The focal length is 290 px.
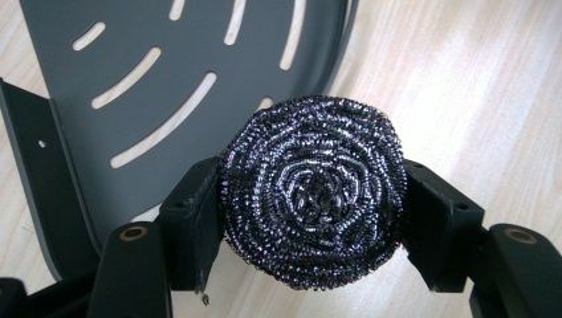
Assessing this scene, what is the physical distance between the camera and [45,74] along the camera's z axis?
184 mm

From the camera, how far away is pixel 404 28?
0.20m

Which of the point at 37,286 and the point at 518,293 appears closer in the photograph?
the point at 518,293

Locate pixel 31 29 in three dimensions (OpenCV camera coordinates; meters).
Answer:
(-0.163, -0.084, 0.186)

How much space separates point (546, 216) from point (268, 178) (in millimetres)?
214

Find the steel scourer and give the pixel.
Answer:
[312, 192]

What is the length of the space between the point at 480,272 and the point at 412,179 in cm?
2.8

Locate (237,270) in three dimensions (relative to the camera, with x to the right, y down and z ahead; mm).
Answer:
(-27, 69, 177)

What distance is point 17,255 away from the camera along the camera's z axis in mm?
174

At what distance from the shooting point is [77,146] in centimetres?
18.0

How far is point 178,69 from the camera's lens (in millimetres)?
187

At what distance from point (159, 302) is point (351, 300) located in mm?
158

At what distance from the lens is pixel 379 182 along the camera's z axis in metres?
0.07

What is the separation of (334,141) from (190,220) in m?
0.04

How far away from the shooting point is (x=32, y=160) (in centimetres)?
15.0

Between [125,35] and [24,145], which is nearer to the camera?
[24,145]

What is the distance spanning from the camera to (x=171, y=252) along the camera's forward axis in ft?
0.22

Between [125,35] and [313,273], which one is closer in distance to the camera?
[313,273]
